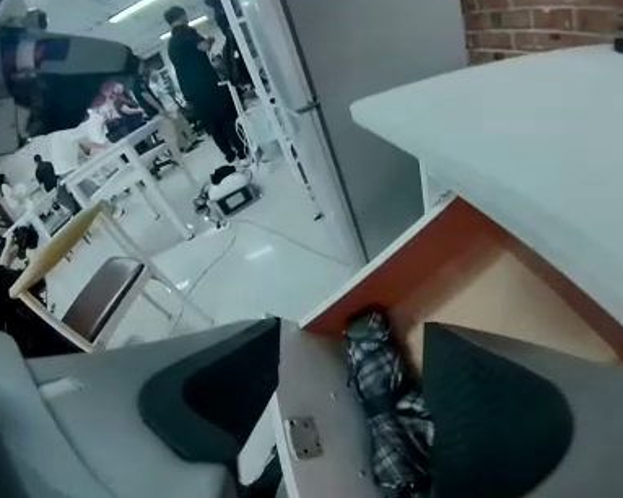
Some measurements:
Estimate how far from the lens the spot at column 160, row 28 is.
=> 3.546 m.
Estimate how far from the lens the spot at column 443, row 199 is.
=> 0.251 m.
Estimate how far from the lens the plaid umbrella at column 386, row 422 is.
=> 0.254 m.
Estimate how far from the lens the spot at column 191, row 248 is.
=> 1.547 m.
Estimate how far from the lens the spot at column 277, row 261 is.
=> 1.215 m.
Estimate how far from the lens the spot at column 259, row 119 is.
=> 1.878 m.
